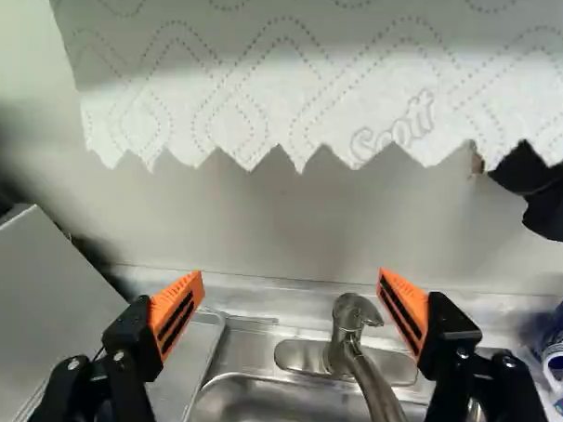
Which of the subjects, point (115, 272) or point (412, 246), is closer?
point (412, 246)

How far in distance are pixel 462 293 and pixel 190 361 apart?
536 mm

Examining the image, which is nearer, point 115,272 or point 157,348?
point 157,348

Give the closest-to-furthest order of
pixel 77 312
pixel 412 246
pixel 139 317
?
1. pixel 139 317
2. pixel 412 246
3. pixel 77 312

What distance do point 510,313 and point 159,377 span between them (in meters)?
0.66

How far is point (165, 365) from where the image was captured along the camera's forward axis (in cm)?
42.9

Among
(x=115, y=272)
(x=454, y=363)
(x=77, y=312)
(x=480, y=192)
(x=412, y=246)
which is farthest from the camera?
(x=115, y=272)

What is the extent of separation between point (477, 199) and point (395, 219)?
103mm

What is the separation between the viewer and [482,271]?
1.172 feet

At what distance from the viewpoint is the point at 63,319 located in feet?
1.24

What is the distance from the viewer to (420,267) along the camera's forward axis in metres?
0.38

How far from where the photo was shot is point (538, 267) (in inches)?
13.07

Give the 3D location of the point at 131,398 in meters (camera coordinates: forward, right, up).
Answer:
(0.085, -0.060, -0.075)

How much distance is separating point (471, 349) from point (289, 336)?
0.41 meters

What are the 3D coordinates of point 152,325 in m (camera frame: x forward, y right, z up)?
(0.116, -0.068, -0.061)

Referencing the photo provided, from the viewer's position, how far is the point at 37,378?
340 millimetres

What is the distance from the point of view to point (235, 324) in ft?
1.59

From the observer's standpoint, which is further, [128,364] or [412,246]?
[412,246]

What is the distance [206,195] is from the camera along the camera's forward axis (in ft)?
1.21

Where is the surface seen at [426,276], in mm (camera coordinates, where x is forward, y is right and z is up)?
(387, 263, -119)

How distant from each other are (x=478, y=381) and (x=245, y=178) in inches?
12.10

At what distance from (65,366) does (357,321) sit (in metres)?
0.29

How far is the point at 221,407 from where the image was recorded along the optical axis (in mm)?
445
